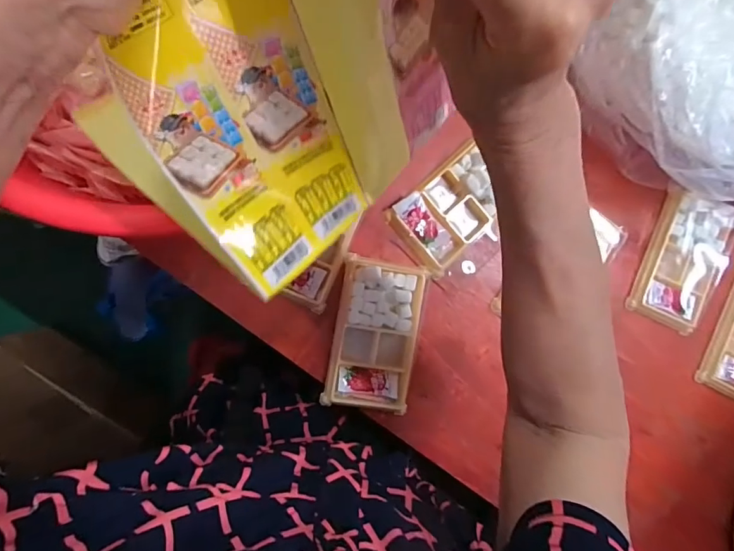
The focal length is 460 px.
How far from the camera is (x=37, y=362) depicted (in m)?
0.759

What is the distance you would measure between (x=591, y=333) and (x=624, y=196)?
10.78 inches

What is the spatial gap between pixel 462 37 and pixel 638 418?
0.482 meters

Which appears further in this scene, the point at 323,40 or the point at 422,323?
the point at 422,323

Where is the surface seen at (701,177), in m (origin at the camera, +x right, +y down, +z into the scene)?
(0.279, -0.082, 0.405)

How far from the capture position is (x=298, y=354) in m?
0.414

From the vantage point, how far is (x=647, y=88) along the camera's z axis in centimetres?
39.1

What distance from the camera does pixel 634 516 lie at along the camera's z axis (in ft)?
1.641

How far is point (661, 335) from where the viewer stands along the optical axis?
0.498 m

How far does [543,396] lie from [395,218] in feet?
0.660

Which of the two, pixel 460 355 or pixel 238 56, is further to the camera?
pixel 460 355

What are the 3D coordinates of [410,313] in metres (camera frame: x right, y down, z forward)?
(0.039, 0.035, 0.427)

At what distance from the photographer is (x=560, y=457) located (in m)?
0.274

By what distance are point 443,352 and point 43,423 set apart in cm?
54.5

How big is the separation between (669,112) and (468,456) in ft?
1.117

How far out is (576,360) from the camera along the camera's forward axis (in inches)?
10.70

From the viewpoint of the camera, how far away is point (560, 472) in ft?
0.883

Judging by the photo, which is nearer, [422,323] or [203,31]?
[203,31]

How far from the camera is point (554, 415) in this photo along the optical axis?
287 millimetres

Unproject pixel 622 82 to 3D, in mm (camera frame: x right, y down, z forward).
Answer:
(217, -165, 407)

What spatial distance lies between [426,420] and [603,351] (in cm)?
20.2

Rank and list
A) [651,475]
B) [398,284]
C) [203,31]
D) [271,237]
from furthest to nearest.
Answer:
1. [651,475]
2. [398,284]
3. [271,237]
4. [203,31]

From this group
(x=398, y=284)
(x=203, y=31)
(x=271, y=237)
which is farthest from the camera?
(x=398, y=284)
